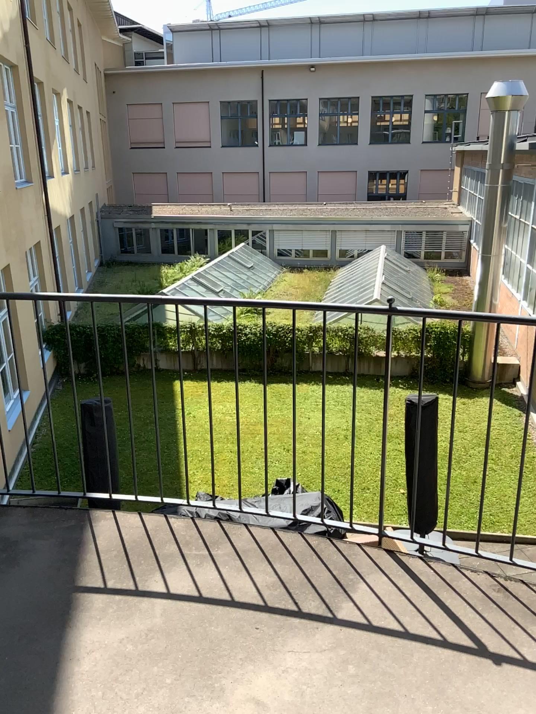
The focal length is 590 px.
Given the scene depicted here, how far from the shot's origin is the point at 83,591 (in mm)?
2234

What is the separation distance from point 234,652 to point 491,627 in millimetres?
873

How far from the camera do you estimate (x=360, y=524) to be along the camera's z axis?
2.56 metres

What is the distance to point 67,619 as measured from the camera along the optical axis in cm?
211

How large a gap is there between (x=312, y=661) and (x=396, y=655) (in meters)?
0.27

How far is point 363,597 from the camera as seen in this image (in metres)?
2.18

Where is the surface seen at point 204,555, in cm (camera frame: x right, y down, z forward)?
(-26, 84, 243)

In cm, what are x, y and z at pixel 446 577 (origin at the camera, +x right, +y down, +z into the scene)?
(69, 87, 227)

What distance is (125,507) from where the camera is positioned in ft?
8.98

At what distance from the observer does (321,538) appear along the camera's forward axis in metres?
2.50

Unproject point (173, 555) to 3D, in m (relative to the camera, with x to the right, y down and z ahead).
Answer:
(-0.38, 0.84, 2.43)

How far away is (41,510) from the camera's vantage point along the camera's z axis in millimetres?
2752

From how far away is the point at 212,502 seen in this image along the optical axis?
2.76 meters

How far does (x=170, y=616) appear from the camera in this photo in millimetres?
2117
